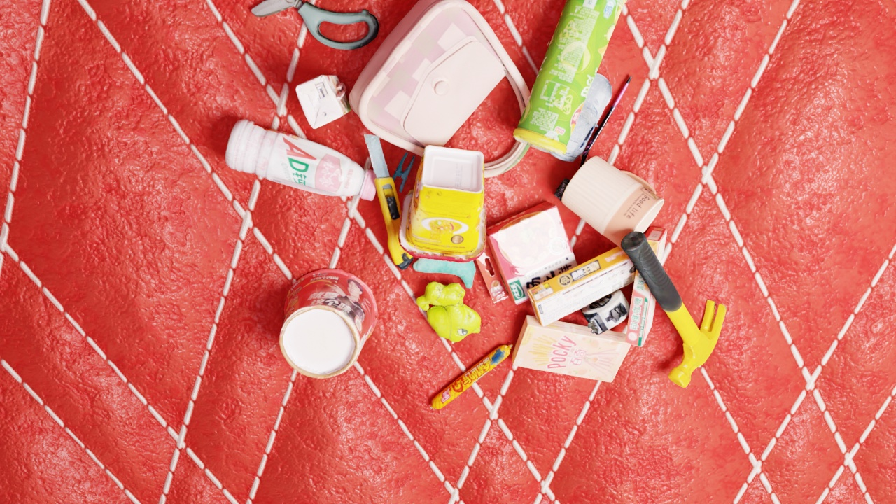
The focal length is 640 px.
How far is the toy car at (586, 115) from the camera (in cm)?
85.4
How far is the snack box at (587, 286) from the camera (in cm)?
89.2
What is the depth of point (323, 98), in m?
0.777
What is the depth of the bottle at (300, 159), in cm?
85.4
